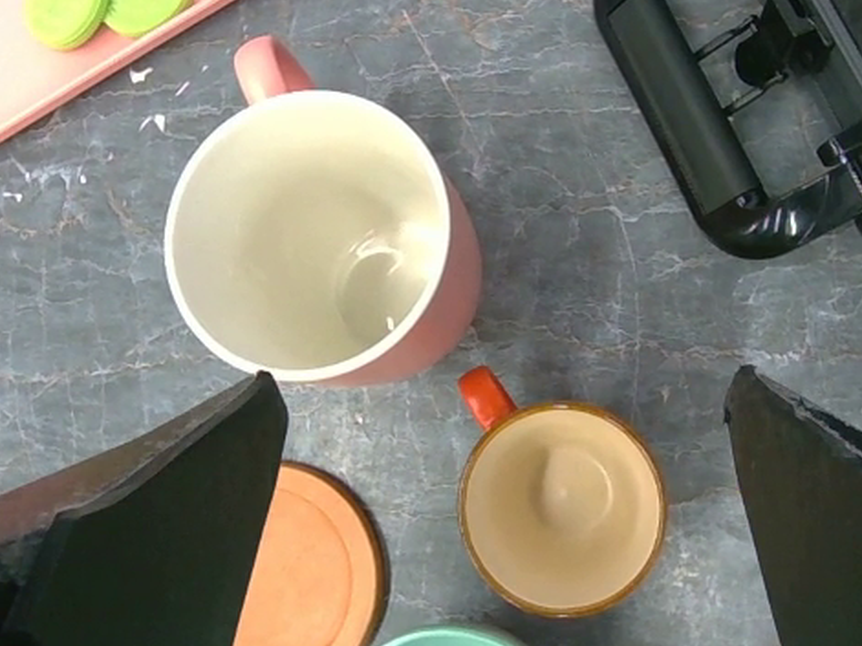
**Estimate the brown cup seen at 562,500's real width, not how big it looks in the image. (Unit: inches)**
~2.5 in

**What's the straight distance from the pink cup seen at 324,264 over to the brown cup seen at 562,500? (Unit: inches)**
~4.9 in

